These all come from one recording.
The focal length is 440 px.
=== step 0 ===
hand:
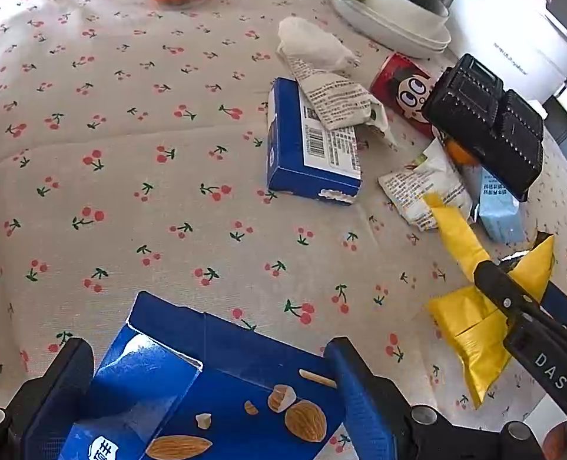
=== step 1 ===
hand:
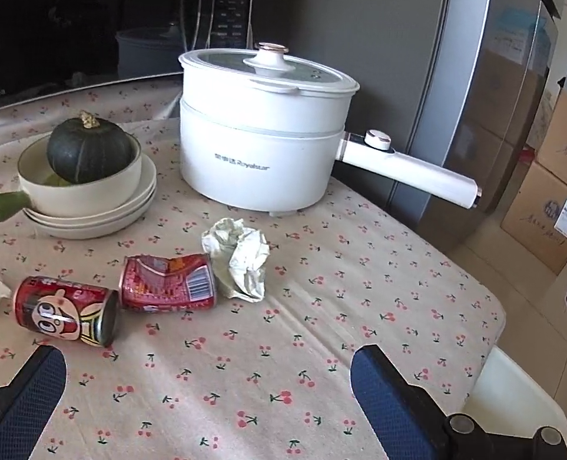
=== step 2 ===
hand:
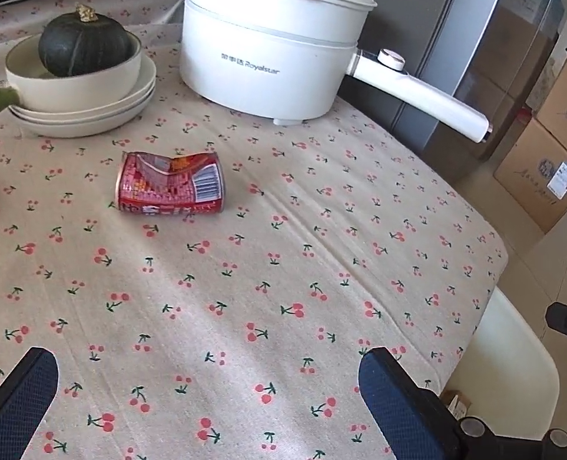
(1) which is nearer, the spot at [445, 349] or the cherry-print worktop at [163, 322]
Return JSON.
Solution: {"value": "cherry-print worktop at [163, 322]"}
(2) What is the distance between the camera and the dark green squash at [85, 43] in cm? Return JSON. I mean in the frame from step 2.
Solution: {"value_cm": 27.9}
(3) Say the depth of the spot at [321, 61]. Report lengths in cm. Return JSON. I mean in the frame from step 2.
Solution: {"value_cm": 37.5}
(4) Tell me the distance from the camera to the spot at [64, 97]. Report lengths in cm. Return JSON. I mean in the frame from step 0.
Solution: {"value_cm": 21.1}
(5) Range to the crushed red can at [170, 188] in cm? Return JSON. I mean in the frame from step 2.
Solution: {"value_cm": 26.2}
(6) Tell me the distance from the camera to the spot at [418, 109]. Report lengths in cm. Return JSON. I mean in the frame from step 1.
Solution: {"value_cm": 54.7}
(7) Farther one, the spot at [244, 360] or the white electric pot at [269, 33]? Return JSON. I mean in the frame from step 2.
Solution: {"value": "white electric pot at [269, 33]"}
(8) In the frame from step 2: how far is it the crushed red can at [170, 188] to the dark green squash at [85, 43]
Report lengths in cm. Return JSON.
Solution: {"value_cm": 18.2}
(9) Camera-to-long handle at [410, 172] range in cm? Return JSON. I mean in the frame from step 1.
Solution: {"value_cm": 45.8}
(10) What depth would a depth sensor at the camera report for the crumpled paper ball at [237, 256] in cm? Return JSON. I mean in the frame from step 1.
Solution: {"value_cm": 31.3}
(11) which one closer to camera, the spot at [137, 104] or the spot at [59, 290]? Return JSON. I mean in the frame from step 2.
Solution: {"value": "spot at [59, 290]"}
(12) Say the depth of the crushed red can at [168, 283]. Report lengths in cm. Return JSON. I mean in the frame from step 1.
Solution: {"value_cm": 29.6}
